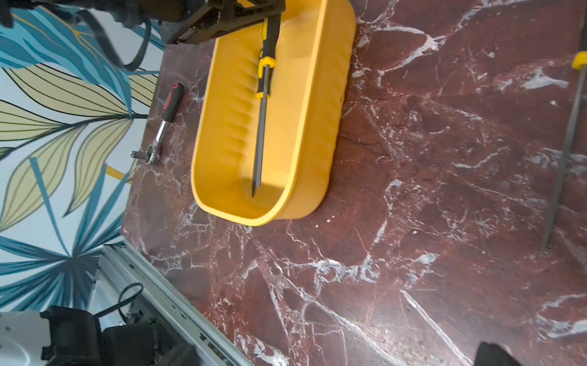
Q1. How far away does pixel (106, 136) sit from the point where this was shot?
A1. 0.670 metres

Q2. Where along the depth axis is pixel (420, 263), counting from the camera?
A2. 0.222 metres

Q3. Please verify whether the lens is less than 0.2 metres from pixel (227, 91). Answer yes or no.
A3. no

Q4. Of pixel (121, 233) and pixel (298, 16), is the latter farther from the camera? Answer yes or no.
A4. no

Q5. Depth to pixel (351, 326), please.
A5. 0.256 metres

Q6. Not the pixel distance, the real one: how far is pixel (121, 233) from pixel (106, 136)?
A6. 0.188 metres

